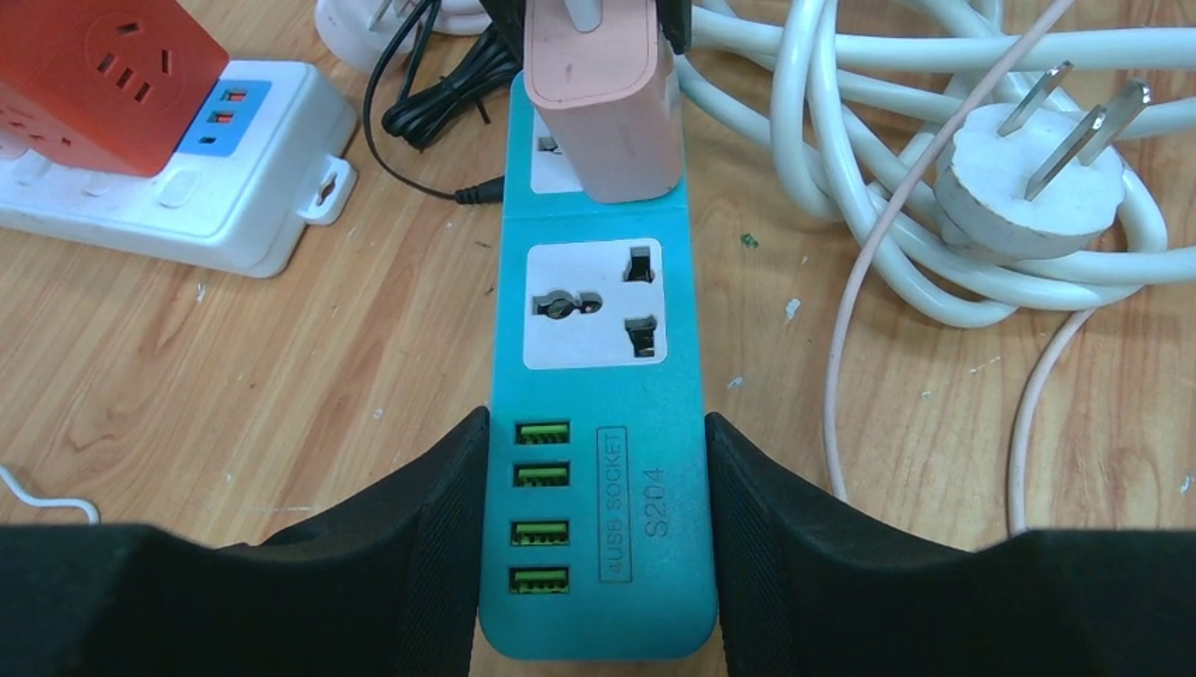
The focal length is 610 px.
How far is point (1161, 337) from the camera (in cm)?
14.3
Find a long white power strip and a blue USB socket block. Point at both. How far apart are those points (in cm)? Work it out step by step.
Long white power strip: at (255, 179), depth ≈ 20.6 cm
Blue USB socket block: at (595, 539), depth ≈ 12.6 cm
Difference across the image ≈ 15.2 cm
Depth difference = 20.6 - 12.6 = 8.0 cm
Straight-line distance = √(difference across the image² + depth difference²) = √(15.2² + 8.0²) = 17.2 cm
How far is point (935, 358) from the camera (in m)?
0.155
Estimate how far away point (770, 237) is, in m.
0.179
